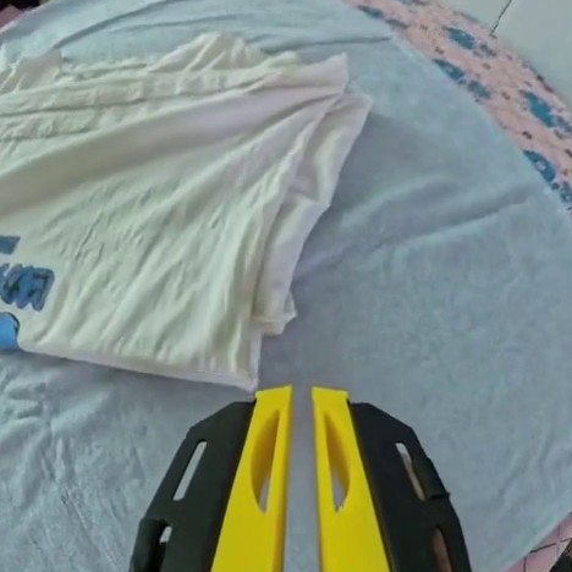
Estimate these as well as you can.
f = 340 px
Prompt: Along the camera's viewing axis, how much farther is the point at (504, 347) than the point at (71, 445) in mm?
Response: 57 mm.

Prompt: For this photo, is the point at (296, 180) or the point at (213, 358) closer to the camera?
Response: The point at (213, 358).

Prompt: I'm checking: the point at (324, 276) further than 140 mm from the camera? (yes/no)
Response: Yes.

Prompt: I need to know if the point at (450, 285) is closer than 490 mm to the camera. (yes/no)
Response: Yes.

